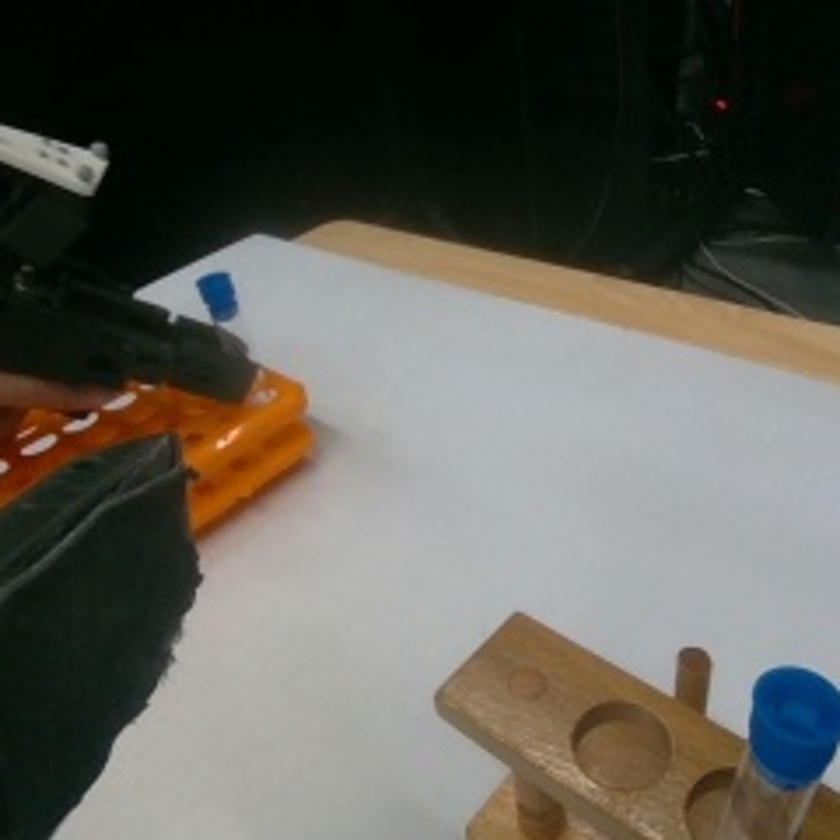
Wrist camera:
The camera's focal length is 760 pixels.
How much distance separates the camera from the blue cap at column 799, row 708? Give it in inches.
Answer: 5.4 in
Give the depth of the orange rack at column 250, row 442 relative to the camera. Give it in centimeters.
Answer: 37.8 cm
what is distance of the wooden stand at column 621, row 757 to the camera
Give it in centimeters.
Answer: 17.9 cm
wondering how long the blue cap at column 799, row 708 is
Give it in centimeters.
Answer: 1.9 cm
